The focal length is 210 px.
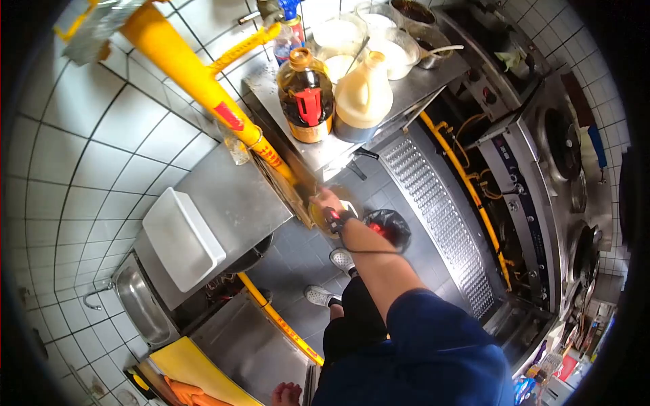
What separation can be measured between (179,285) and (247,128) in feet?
1.471

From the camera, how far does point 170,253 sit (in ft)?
1.527

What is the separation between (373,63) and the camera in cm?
27.0

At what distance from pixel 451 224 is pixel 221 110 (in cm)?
147.3

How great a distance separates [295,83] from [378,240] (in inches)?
14.17

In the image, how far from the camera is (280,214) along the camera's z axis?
53.7cm

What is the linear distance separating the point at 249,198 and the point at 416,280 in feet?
1.471

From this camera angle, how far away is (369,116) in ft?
1.233

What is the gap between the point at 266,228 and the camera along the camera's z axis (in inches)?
21.14

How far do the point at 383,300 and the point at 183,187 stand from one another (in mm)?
645

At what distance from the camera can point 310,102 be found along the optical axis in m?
0.336

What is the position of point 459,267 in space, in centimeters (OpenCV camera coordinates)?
(102.5, 49.8, 121.2)

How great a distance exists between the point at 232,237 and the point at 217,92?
1.269 feet

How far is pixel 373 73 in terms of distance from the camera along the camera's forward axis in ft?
0.941

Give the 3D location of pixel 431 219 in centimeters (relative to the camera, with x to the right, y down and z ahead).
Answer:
(75.1, 13.7, 124.8)

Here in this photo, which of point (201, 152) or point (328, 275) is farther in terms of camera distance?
point (328, 275)

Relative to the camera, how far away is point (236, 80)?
55.0 centimetres

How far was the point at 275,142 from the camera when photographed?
33.03 inches

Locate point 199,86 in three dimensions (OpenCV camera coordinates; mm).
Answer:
(-179, -169, 239)

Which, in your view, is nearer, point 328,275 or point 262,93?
point 262,93
